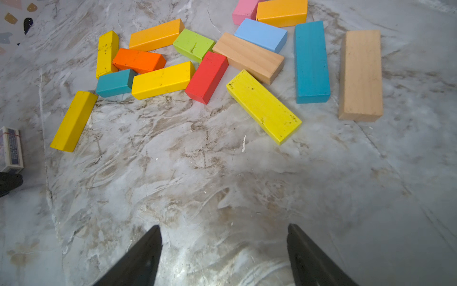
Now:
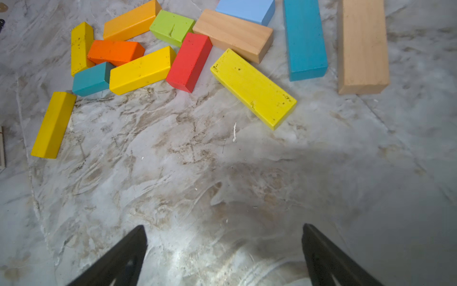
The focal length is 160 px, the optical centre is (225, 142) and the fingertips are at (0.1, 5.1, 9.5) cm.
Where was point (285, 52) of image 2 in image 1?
[294, 78]
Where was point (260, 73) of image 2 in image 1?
[270, 94]
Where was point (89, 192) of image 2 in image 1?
[103, 187]
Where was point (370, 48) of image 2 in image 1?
[367, 83]
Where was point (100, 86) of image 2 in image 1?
[121, 90]
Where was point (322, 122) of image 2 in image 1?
[323, 142]
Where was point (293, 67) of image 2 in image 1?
[300, 92]
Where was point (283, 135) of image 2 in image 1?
[287, 151]
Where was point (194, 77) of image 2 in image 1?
[211, 91]
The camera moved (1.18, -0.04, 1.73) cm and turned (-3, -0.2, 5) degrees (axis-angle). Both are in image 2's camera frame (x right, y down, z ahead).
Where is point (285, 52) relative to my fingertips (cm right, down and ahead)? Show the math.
Match in image 1: (294, 78)
Lens distortion: small, but non-square pixels can throw off triangulation
Depth by eye ≈ 16.2 cm
Right of the camera ≈ 6.2 cm
Down from the camera ≈ -8.4 cm
From the fingertips = (right, down, depth) - fingertips = (6.2, -8.4, 16.2) - (0.1, 5.1, 9.5) = (6.1, -13.5, 6.7) cm
Would closing now pinch that exact spot? no
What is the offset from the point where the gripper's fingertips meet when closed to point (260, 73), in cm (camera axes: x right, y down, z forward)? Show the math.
Match in image 1: (270, 94)
Lens distortion: small
Corrected for the turn = (270, 94) rotated by (3, 0.2, -5) degrees = (267, 81)
Parallax in y = 81 - 73 = 8 px, too small to triangulate
Depth by eye ≈ 15.0 cm
Right of the camera ≈ 3.3 cm
Down from the camera ≈ -6.0 cm
From the fingertips = (right, down, depth) - fingertips = (3.3, -6.0, 15.0) - (0.1, 5.1, 9.5) = (3.2, -11.1, 5.5) cm
Would closing now pinch that exact spot? no
